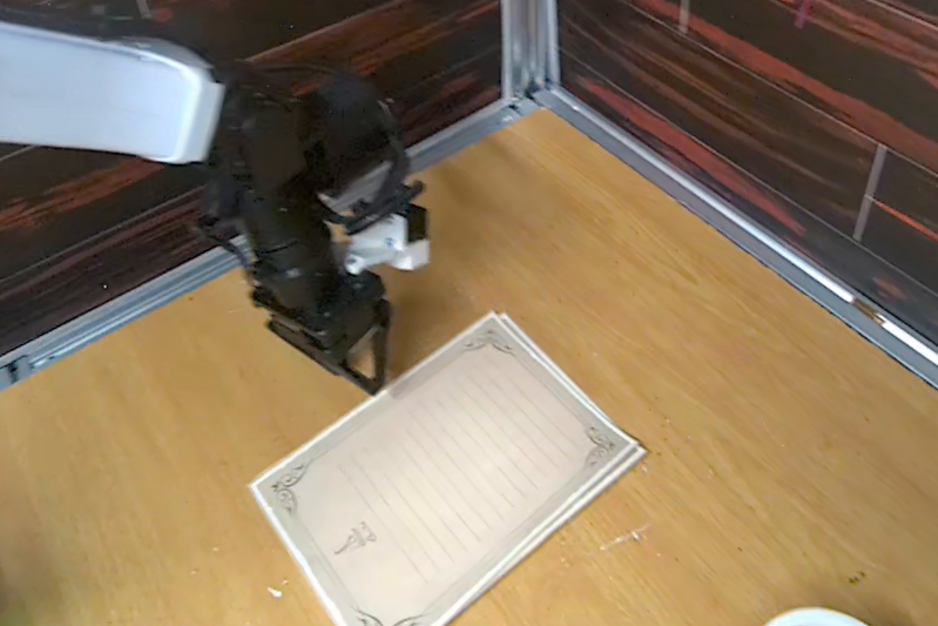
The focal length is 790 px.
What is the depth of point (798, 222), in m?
0.759
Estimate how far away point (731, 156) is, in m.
0.797
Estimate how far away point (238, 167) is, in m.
0.487
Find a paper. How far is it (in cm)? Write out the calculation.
Position in the image: (427, 491)
Opposite edges: (314, 585), (560, 371)
Apparent span = √((560 − 314)² + (585 − 371)²) = 326 px
Physical span ≈ 25.5 cm
Distance from the camera = focal length × physical span ÷ apparent span = 790 × 25.5 ÷ 326 = 61.8 cm
